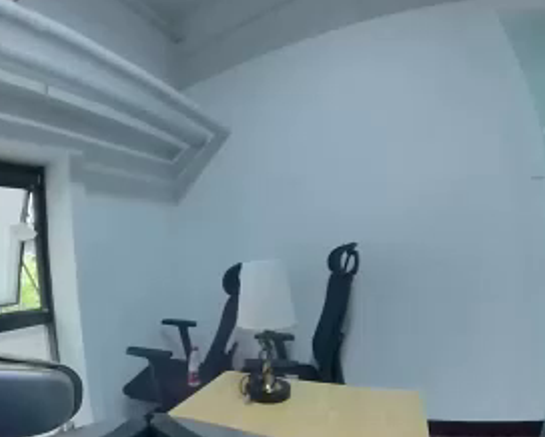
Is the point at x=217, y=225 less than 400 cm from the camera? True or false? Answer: True
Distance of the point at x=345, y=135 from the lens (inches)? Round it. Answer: Approx. 76 in
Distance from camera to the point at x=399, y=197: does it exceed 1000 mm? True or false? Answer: True
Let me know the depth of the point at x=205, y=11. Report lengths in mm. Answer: Approx. 2434 mm
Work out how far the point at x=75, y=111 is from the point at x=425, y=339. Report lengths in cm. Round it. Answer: Approx. 235 cm
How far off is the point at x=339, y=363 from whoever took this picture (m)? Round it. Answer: Approx. 1.53 m
